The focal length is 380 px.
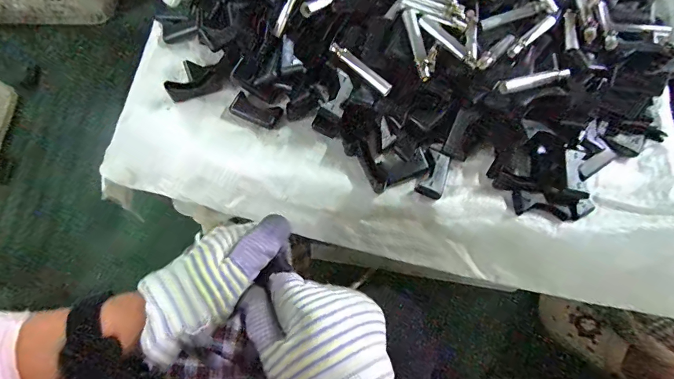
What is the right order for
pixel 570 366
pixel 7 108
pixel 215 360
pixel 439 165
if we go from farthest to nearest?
1. pixel 7 108
2. pixel 570 366
3. pixel 439 165
4. pixel 215 360

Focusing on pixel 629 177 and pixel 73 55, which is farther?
pixel 73 55

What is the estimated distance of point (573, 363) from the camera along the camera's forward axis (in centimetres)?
70.3

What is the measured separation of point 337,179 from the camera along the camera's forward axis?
433mm

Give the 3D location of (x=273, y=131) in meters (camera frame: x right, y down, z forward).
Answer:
(-0.074, -0.068, 0.451)

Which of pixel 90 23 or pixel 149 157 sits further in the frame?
pixel 90 23

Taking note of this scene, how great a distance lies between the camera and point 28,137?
0.91 metres

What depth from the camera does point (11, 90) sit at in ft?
2.91

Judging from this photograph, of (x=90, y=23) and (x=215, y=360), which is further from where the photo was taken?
(x=90, y=23)

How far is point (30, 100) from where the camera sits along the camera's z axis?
920mm

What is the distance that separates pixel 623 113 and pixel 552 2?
159 mm

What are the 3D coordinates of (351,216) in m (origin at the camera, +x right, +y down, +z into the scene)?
(0.016, 0.030, 0.430)

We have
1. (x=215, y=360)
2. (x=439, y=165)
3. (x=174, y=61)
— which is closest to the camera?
(x=215, y=360)

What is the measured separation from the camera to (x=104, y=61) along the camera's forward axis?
3.335 feet

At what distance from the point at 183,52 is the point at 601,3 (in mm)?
518

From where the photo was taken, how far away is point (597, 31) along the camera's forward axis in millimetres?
446

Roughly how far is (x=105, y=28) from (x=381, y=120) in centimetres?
94.0

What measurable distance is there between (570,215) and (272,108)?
1.152 feet

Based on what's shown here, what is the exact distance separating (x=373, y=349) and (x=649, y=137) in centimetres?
42.1

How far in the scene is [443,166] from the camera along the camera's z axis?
0.43m

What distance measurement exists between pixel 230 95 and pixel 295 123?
0.09 m

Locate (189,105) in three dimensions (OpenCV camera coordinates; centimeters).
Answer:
(-17.5, -10.0, 45.5)

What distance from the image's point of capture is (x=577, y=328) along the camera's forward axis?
2.345ft
